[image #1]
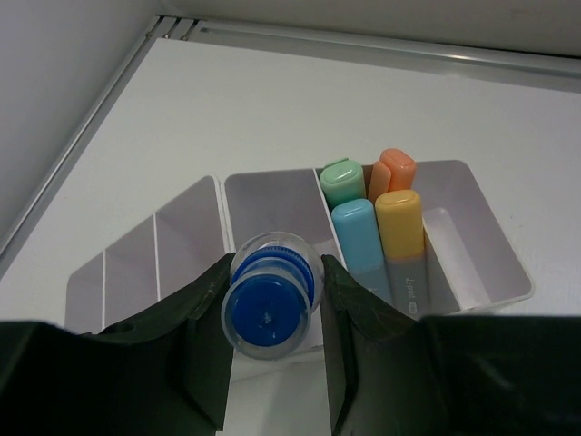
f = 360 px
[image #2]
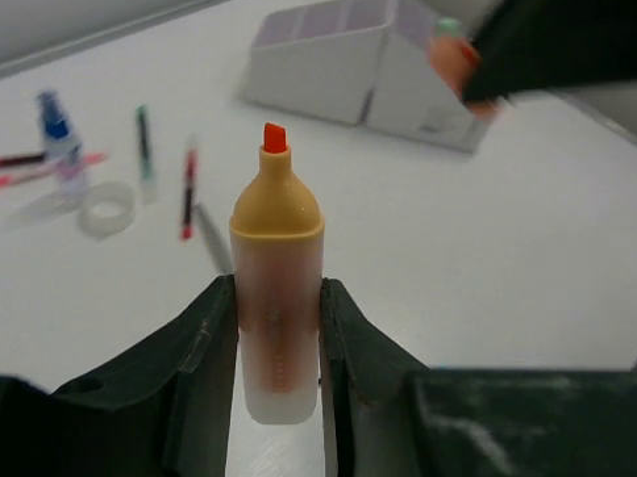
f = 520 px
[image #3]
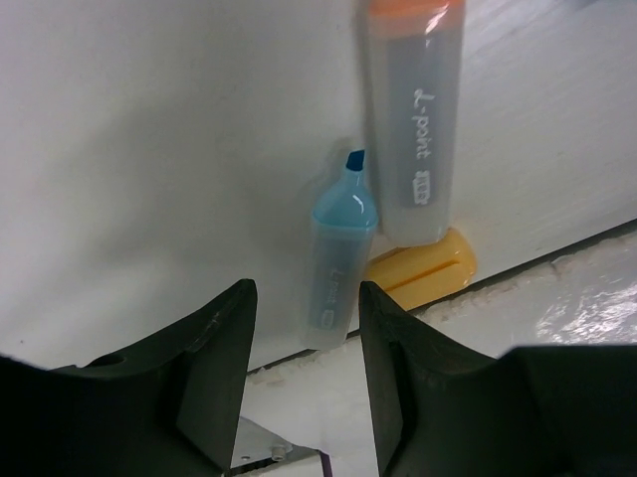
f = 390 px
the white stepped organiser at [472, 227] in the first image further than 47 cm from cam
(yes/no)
No

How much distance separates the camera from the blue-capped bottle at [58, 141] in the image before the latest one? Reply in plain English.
About 42.9 cm from the camera.

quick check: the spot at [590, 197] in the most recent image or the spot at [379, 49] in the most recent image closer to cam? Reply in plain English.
The spot at [379, 49] in the most recent image, I think.

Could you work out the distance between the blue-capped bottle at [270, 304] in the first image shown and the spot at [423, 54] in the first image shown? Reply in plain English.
About 37.8 cm.

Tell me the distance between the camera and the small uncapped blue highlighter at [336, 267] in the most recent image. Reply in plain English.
That's 14.3 cm.

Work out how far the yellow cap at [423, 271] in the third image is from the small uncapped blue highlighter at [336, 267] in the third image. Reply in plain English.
3.5 cm or so.

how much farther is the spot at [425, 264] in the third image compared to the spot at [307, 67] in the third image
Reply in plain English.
Roughly 4.0 cm.

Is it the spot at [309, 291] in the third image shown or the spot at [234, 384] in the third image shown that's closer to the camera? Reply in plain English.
That would be the spot at [234, 384] in the third image shown.

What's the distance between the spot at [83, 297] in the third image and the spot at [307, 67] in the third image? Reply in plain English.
Roughly 14.2 cm.

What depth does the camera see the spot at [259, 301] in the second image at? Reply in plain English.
Around 13.1 cm.

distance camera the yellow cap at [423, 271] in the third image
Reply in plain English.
It's roughly 15.1 cm from the lens.

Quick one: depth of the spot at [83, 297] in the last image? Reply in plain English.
It's roughly 17.4 cm from the lens.

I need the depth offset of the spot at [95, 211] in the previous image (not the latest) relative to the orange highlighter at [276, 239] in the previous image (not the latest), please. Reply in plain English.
35.6 cm more distance.

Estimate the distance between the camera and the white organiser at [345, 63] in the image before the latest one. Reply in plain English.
It's roughly 55.9 cm from the lens.

